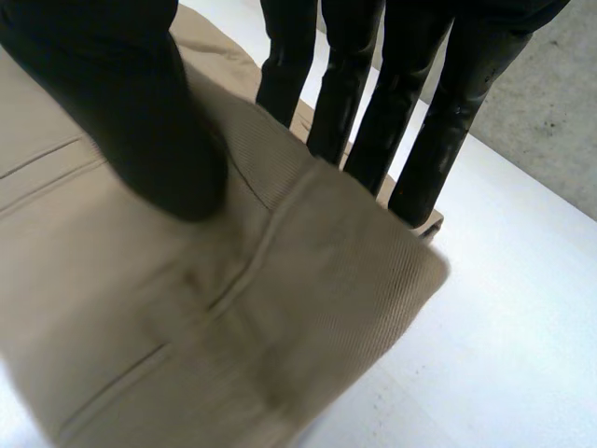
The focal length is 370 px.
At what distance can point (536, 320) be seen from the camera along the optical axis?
0.39 meters

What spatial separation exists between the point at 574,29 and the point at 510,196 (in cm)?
24.8

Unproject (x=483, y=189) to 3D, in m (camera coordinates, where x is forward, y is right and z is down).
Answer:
(0.522, 0.269, -0.046)

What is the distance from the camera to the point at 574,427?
0.32 m

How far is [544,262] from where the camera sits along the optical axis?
455 mm

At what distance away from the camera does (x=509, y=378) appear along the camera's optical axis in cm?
33.2

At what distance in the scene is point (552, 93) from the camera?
54.9 cm

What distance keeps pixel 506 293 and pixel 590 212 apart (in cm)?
29.1

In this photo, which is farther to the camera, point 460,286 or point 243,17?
point 243,17

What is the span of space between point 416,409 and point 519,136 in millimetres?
494

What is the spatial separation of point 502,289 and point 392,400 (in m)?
0.20

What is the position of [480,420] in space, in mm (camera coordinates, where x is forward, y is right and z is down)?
(296, 151, 163)

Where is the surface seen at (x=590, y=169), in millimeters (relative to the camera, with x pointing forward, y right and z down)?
(548, 444, -78)

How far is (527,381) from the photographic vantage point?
1.100 feet

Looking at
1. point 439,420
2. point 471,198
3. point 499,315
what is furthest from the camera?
point 471,198

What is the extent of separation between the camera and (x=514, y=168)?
59.5 centimetres

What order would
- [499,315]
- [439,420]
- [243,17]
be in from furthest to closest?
[243,17] > [499,315] > [439,420]

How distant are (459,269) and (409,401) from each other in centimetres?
16.7

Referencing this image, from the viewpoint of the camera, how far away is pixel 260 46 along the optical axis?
0.62m

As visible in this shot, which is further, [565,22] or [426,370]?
[565,22]

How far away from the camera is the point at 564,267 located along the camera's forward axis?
46.1 centimetres

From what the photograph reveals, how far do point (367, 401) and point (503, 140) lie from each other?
1.688ft

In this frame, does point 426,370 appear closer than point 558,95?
Yes
